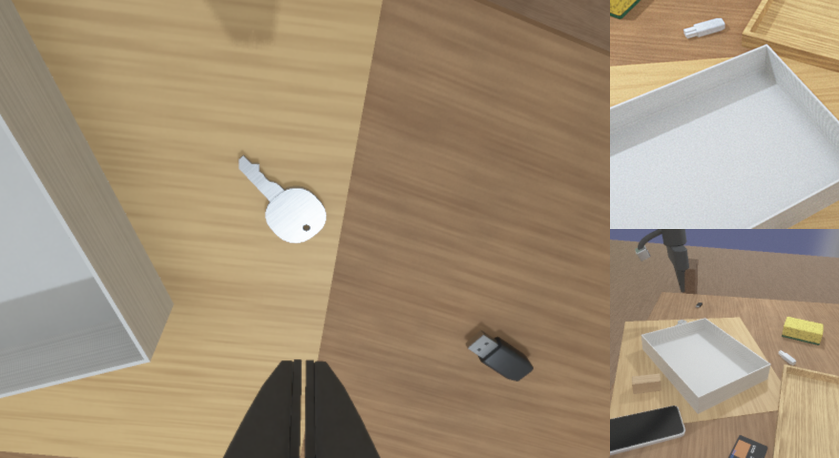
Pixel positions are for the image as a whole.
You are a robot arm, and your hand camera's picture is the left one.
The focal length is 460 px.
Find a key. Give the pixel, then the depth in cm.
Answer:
(286, 205), 21.4 cm

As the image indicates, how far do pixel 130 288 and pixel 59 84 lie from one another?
0.305ft

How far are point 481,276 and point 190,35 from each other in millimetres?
181

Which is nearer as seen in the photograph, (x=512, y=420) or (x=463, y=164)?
(x=463, y=164)

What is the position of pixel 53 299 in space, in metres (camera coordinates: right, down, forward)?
(-0.133, 0.038, 0.238)

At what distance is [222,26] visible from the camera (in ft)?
0.596

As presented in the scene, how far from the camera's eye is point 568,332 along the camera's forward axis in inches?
10.07

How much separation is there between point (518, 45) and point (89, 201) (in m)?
0.189

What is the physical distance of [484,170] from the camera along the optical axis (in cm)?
21.2

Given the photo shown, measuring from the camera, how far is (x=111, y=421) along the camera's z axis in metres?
0.285

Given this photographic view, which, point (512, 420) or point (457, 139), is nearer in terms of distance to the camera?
point (457, 139)

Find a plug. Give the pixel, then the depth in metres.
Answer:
(500, 356), 0.252 metres

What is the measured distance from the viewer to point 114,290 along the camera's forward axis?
0.633 feet

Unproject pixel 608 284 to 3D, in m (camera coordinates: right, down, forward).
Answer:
(0.158, 0.029, 0.241)

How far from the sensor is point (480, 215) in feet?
0.730

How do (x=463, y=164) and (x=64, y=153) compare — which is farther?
(x=463, y=164)

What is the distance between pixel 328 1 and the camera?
0.585 feet

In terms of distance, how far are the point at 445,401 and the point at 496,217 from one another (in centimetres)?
12.5

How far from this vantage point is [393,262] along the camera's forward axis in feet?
0.769
